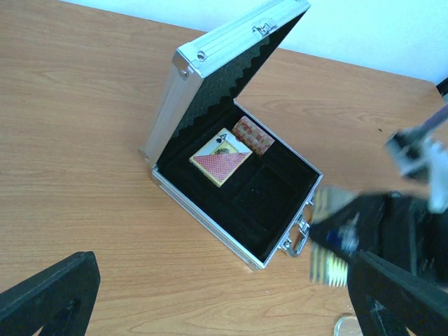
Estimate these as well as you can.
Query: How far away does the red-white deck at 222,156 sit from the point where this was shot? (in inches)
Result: Close to 17.2 in.
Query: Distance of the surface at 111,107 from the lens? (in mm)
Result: It's about 452 mm away.
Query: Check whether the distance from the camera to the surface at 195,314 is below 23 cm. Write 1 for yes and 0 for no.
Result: 0
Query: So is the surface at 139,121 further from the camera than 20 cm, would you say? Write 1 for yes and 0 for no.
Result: 1
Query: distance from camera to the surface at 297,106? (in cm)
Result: Approximately 58.7 cm.
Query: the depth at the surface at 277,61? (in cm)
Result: That's 64.5 cm.
